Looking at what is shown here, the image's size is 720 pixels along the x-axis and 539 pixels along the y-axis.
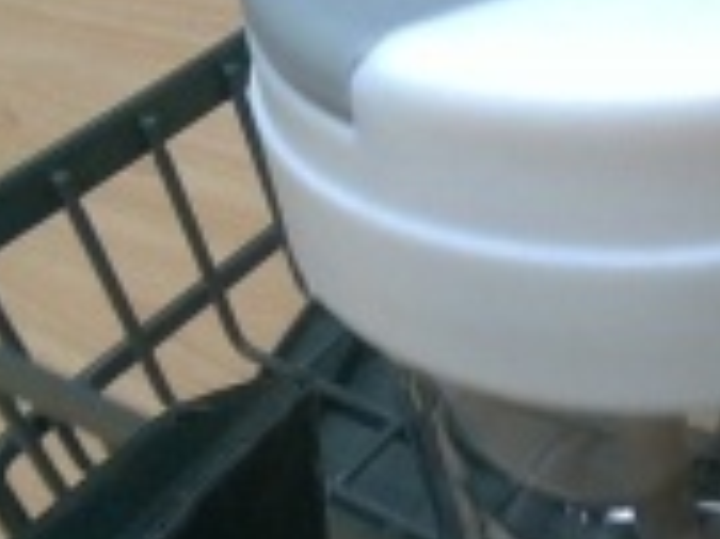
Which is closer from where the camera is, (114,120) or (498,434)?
(498,434)

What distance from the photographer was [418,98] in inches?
3.73

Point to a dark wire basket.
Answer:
[72,232]

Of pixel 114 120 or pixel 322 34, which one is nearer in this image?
pixel 322 34

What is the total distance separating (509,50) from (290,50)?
21 mm

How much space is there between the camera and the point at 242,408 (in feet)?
0.29

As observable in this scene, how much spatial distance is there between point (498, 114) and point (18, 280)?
0.974 feet

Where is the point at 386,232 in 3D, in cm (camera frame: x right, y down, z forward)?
(0.3, -0.3, 10.2)

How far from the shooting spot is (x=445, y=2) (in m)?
0.10

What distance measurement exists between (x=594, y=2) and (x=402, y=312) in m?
0.03

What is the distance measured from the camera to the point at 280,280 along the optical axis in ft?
1.13

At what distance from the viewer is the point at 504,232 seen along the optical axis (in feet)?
0.31

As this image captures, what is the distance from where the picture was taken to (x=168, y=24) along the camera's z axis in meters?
0.49

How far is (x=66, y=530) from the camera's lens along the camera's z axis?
2.92 inches

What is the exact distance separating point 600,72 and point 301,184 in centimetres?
3.3

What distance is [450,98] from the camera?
9.3 centimetres

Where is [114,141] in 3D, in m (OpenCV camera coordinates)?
(-0.040, -0.021, 0.219)

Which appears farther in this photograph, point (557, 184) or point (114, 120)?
point (114, 120)
